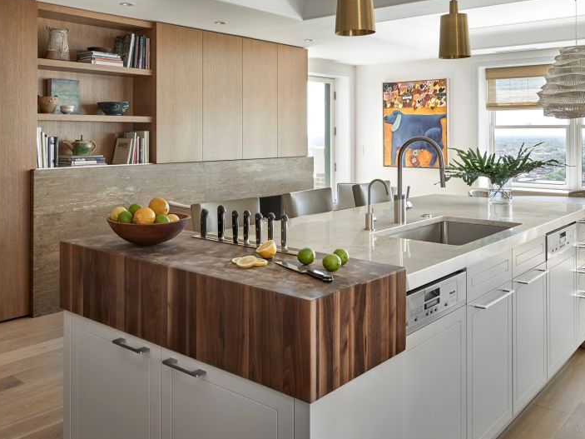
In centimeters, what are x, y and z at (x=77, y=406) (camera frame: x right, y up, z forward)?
(-75, -66, 206)

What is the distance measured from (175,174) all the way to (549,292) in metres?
3.08

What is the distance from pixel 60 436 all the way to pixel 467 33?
8.73ft

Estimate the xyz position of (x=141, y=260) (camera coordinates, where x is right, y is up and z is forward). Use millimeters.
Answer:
(-468, -126, 1806)

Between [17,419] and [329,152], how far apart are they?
19.9 feet

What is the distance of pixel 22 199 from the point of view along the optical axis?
4060mm

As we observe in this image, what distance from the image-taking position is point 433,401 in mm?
2055

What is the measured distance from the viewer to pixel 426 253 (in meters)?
2.18

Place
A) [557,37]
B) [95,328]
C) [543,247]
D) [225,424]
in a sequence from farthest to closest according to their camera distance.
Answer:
[557,37]
[543,247]
[95,328]
[225,424]

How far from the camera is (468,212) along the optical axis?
3326 mm

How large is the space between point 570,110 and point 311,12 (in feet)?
7.50

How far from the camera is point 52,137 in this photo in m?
4.26

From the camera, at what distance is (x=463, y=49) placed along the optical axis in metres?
2.96

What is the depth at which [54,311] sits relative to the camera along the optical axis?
4.33 m

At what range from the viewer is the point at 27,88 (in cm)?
400

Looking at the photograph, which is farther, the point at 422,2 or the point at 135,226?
the point at 422,2

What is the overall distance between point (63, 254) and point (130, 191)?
8.77 feet

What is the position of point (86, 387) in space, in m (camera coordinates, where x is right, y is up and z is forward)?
(-0.71, -0.58, 2.02)

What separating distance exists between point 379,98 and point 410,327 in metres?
6.69

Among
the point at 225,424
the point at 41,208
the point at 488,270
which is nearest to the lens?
the point at 225,424

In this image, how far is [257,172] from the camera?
19.4 ft

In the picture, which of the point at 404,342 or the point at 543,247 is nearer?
the point at 404,342

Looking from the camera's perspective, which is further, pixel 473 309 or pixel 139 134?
pixel 139 134
